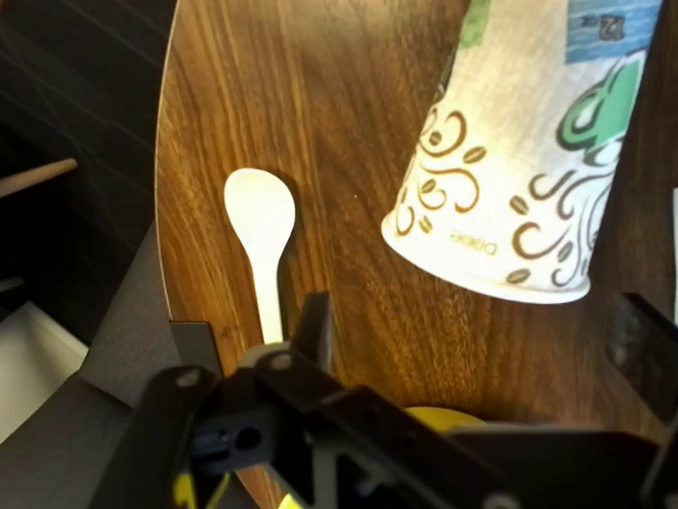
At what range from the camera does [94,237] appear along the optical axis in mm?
1666

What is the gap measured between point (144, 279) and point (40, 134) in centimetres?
72.3

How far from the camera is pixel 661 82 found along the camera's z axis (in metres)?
0.212

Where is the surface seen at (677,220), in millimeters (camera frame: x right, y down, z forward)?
(159, -16, 234)

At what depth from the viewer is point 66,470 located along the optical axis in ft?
3.947

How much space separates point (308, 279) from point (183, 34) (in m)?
0.137

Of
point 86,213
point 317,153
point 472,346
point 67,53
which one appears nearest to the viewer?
point 317,153

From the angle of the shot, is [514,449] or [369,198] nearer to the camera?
[514,449]

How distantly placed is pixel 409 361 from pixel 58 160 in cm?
157.7

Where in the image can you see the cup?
(515,162)

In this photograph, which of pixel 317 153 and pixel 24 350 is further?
pixel 24 350

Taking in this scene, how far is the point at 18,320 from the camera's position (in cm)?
177.7

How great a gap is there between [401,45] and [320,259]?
4.63 inches

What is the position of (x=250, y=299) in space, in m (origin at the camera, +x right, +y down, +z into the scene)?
(-0.052, 0.026, 0.308)

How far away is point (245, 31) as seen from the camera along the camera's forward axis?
242 mm

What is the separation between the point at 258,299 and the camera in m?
0.295

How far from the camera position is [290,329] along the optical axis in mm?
311

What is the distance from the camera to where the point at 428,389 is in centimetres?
31.0
